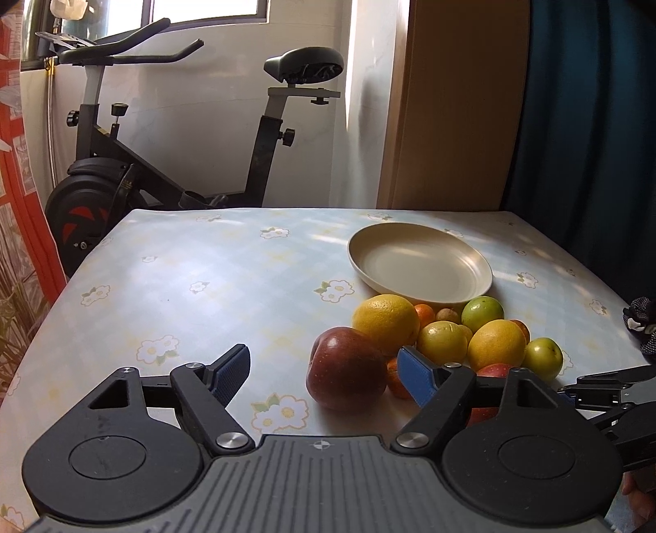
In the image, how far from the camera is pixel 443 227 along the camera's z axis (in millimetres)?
538

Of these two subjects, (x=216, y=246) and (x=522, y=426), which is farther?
(x=216, y=246)

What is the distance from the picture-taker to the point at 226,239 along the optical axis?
44.6 centimetres

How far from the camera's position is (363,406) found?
0.728 feet

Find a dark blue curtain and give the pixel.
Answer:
[586,123]

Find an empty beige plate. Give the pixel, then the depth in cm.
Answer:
[418,267], 40.7 cm

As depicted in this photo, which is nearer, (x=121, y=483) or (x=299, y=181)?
(x=121, y=483)

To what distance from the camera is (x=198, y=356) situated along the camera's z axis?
0.261 m

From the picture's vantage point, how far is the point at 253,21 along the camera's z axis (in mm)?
797

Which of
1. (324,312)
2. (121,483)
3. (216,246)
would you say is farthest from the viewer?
(216,246)

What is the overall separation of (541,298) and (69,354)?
0.586 m

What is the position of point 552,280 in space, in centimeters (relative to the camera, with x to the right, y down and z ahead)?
(37.0, -0.6, 41.2)

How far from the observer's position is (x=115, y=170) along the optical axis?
731 millimetres

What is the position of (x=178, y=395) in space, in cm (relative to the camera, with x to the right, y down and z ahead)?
(-4.5, 3.4, 8.3)

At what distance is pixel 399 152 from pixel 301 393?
51.1 cm

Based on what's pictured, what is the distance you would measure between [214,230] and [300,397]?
0.330 m

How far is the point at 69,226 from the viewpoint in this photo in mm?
769

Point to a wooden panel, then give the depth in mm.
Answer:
(451, 103), 521 mm

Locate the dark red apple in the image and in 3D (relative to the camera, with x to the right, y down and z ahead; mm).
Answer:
(347,369), at (15, 59, 210)

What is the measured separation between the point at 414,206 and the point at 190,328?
1.728 feet

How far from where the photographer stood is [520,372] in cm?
8.8

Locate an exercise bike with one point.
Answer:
(145, 163)
